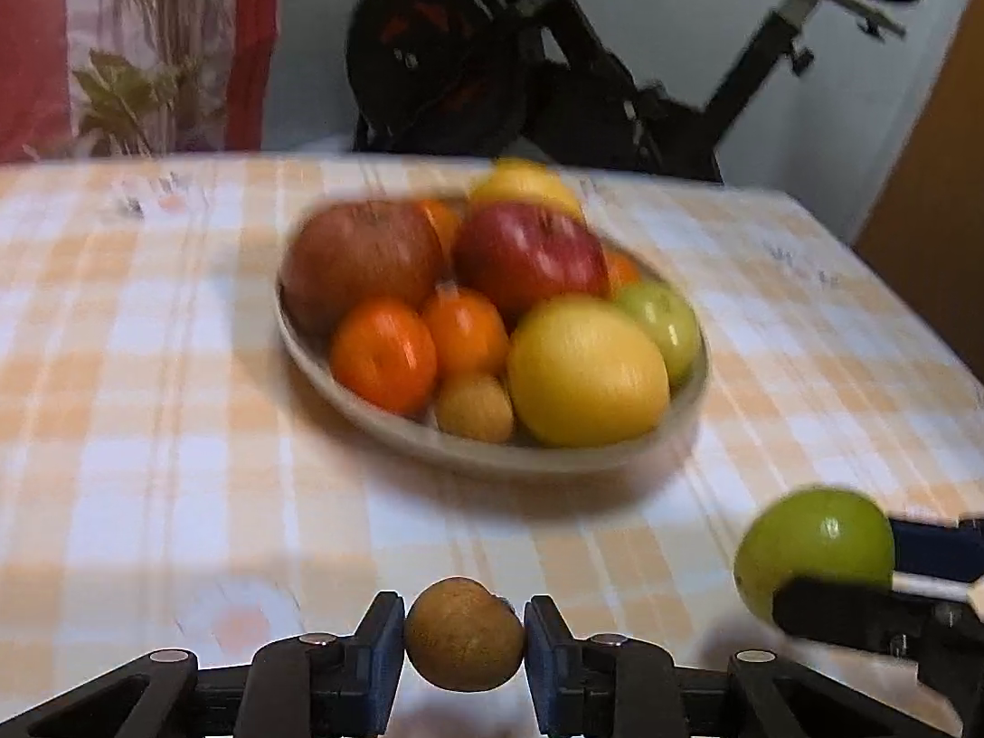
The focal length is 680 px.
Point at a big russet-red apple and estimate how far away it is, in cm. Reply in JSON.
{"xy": [521, 255], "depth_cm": 26.4}
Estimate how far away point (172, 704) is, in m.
0.080
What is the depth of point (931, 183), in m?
0.625
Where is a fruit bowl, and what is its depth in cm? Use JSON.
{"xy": [521, 459], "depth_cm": 23.2}
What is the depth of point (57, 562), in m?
0.194
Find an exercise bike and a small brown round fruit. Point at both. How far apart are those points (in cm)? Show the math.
Exercise bike: at (451, 71), depth ≈ 119.1 cm
Small brown round fruit: at (461, 635), depth ≈ 14.0 cm
Difference across the image ≈ 79.0 cm
Depth difference = 119.1 - 14.0 = 105.1 cm
Total distance = √(difference across the image² + depth difference²) = √(79.0² + 105.1²) = 131.5 cm
